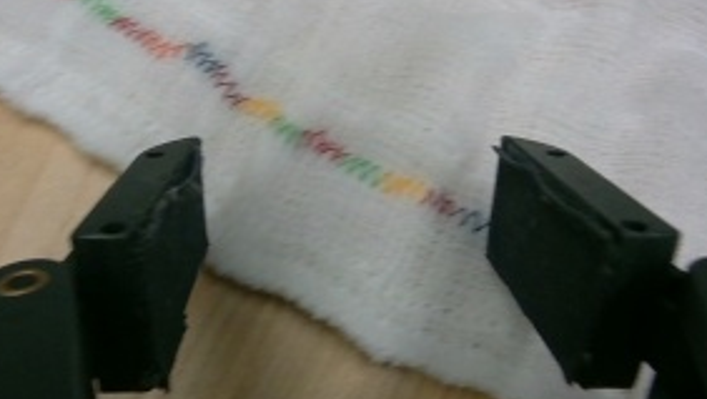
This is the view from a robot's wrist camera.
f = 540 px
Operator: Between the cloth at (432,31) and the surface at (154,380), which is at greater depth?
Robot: cloth at (432,31)
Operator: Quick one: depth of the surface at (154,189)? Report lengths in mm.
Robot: 76
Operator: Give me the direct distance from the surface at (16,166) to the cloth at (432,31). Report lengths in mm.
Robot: 97
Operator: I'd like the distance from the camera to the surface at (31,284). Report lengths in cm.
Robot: 6.5
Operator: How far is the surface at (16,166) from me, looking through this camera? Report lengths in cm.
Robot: 10.9
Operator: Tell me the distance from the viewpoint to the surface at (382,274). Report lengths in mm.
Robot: 108
